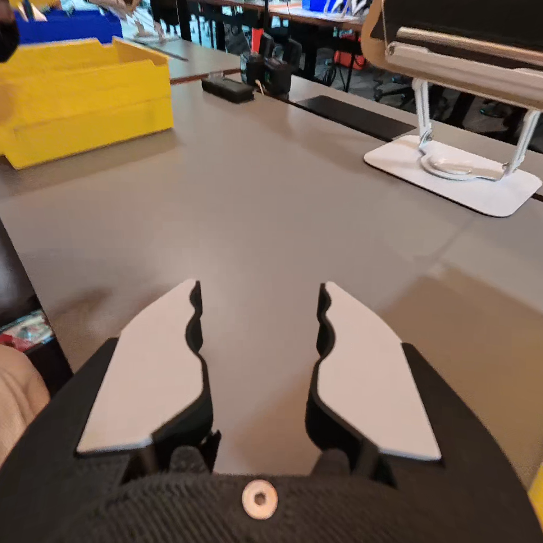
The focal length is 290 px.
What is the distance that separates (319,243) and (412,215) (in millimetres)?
144

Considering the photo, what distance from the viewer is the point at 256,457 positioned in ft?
0.582

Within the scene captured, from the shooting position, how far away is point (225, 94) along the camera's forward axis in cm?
69.2

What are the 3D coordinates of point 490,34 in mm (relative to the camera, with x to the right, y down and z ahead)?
(224, -239, 332)

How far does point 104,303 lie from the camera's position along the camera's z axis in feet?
0.864

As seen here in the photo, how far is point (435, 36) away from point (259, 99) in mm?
433

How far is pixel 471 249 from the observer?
346mm

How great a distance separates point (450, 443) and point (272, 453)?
0.490ft

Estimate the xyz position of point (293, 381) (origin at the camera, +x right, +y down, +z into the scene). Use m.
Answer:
(0.017, 0.087, 0.218)

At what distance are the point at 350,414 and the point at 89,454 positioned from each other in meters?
0.058

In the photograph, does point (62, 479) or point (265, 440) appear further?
point (265, 440)

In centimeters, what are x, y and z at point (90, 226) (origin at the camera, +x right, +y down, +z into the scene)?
(-21.6, -5.1, 34.6)

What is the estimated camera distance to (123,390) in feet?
0.231

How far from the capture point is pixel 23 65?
525 millimetres

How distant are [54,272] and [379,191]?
41.7 cm

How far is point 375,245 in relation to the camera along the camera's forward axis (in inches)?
13.54

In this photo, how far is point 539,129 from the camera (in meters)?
2.721

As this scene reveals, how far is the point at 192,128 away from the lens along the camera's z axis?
0.572 m

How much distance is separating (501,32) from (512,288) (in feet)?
0.847
